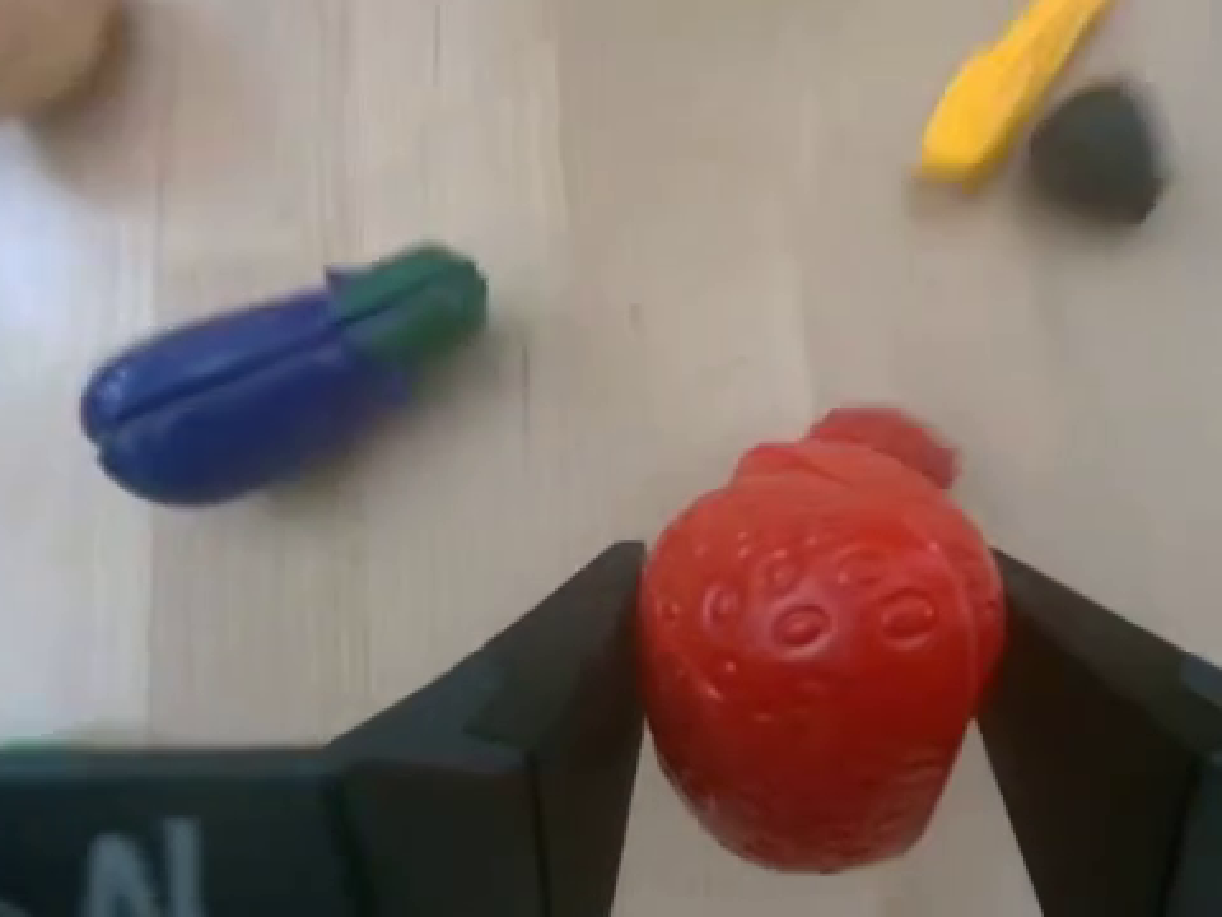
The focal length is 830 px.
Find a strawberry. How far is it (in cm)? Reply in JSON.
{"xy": [815, 676], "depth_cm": 7.8}
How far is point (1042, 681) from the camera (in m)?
0.082
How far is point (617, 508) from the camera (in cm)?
17.0
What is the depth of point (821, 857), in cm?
8.7
